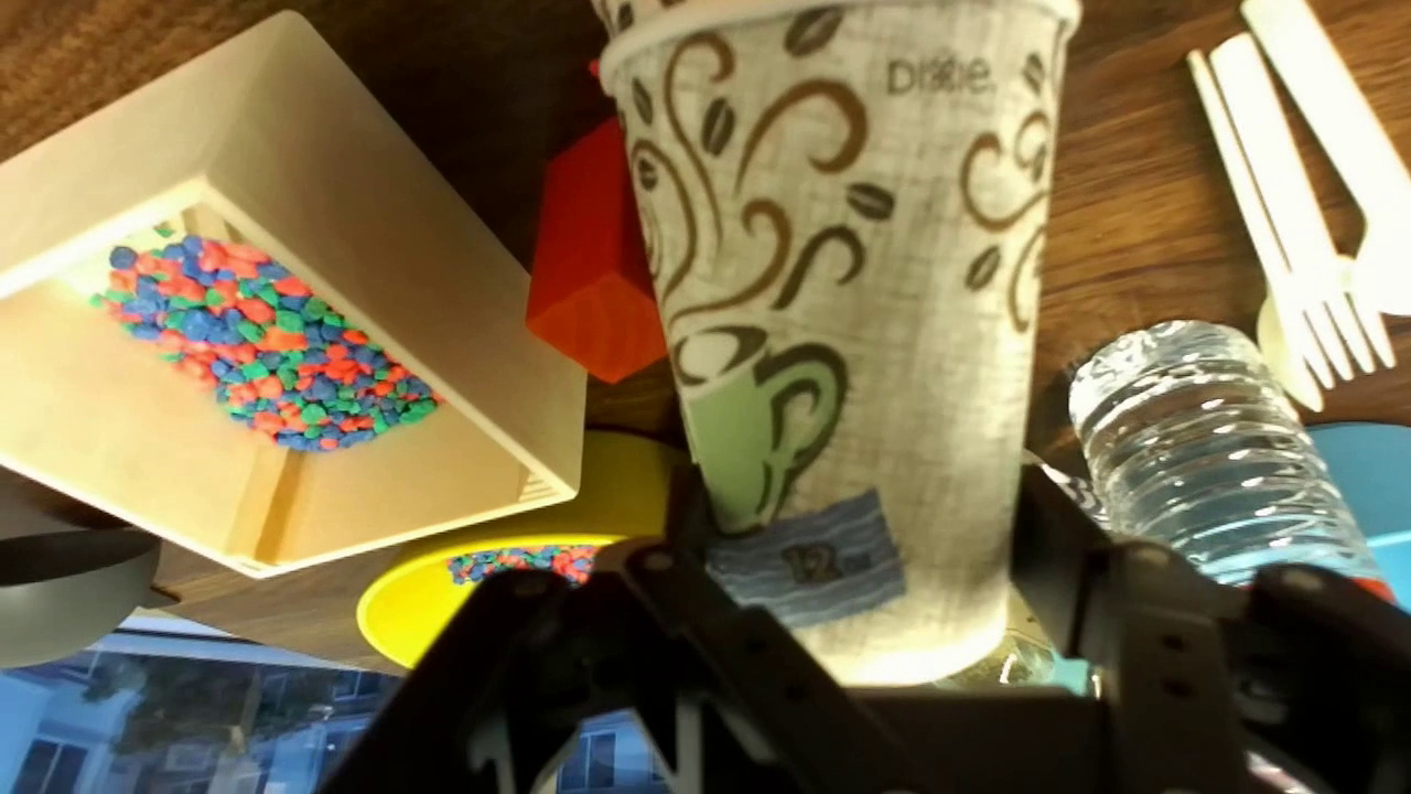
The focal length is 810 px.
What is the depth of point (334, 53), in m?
0.191
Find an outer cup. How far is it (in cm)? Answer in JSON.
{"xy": [840, 125], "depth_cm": 11.4}
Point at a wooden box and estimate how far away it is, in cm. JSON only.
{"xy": [251, 152], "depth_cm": 15.7}
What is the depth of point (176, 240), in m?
0.227
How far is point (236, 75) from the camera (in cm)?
16.8
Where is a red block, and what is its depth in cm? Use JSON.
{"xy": [590, 315], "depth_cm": 17.6}
